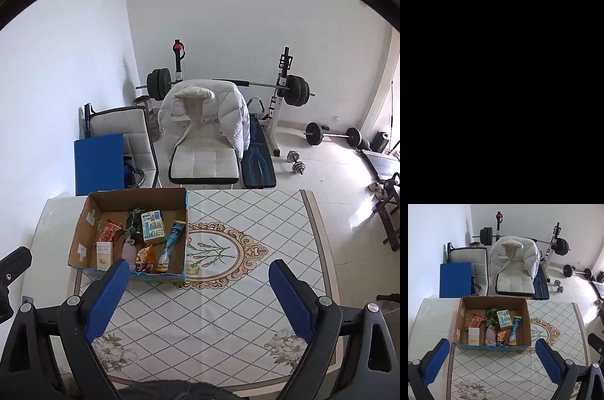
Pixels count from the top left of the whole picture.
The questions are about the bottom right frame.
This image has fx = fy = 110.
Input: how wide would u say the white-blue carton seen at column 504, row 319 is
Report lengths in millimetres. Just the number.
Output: 64
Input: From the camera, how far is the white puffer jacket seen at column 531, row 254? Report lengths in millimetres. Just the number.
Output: 1067
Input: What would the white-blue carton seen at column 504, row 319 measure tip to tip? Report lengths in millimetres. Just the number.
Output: 97
